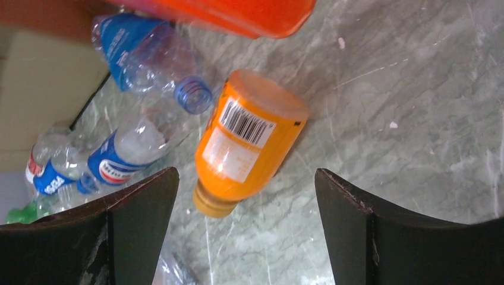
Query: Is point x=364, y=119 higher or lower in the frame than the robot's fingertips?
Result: higher
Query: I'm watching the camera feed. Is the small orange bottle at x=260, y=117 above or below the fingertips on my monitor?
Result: above
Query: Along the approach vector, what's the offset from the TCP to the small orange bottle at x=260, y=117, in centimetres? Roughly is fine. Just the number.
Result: 3
